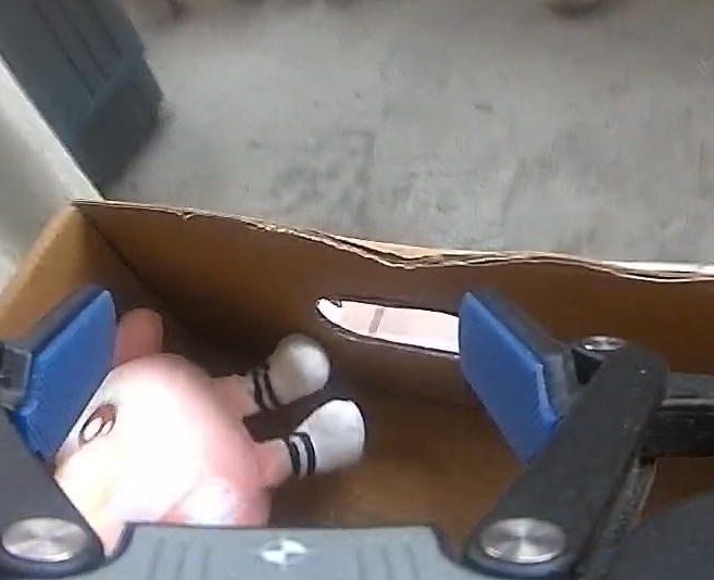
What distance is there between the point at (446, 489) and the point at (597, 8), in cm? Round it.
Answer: Roughly 96 centimeters.
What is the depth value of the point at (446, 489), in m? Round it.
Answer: Roughly 0.33 meters.
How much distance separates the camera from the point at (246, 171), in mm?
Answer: Roughly 1115 millimeters.
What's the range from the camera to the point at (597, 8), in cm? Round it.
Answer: Roughly 109 centimeters.
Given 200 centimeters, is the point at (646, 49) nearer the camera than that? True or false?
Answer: True.
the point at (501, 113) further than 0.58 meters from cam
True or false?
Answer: True.
